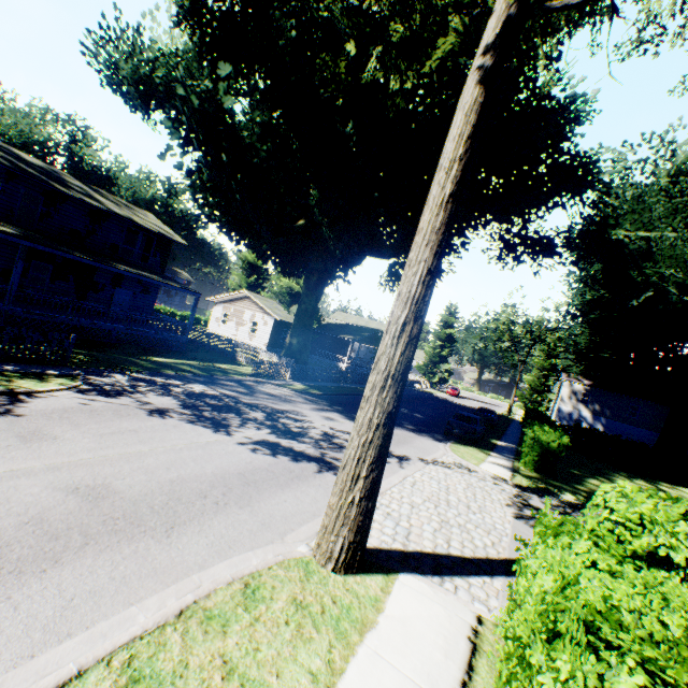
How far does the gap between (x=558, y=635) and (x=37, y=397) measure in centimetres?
1261

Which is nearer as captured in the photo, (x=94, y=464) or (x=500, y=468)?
(x=94, y=464)

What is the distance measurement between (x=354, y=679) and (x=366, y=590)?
1541 mm

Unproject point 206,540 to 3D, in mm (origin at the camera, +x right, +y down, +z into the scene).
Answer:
(-2303, 3297, 5781)

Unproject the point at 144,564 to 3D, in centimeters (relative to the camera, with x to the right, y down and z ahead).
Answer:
(-286, 317, 494)

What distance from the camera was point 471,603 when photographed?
5938 millimetres

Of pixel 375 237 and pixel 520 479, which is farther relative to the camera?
pixel 375 237

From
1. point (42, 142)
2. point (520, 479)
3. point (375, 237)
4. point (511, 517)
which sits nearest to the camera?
point (511, 517)

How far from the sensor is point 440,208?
604 centimetres

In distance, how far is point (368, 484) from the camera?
19.0ft

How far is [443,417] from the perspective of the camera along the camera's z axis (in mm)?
29062

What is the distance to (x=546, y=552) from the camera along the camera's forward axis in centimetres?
439

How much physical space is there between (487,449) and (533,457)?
2.57m

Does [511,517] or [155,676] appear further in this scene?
[511,517]

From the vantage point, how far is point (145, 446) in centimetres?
857

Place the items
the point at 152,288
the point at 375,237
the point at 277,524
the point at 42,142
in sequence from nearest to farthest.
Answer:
1. the point at 277,524
2. the point at 375,237
3. the point at 152,288
4. the point at 42,142

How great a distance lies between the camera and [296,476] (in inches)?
364

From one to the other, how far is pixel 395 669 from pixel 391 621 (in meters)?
0.75

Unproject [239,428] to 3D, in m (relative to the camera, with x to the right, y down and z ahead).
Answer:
(-3.62, 2.92, 11.88)

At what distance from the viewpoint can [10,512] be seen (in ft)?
17.1

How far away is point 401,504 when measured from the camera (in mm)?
9273

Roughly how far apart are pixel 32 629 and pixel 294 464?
6611 millimetres

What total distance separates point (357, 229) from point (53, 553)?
1971 centimetres
